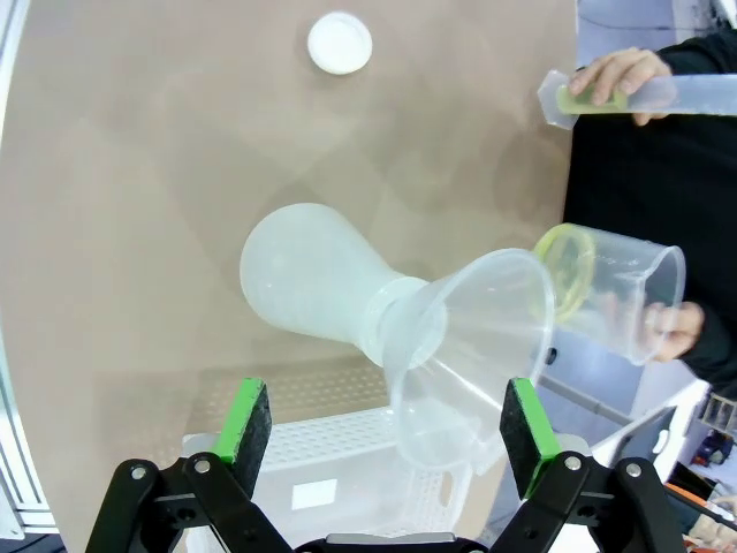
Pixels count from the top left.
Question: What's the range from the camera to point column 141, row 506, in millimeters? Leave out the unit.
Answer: 75

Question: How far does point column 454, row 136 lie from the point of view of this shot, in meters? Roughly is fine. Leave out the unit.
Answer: 0.39

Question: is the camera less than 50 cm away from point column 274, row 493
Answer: yes

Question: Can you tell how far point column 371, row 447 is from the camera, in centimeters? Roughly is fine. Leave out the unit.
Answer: 34

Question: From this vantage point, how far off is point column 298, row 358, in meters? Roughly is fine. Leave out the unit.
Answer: 0.36

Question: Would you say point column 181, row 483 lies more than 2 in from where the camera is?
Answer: yes

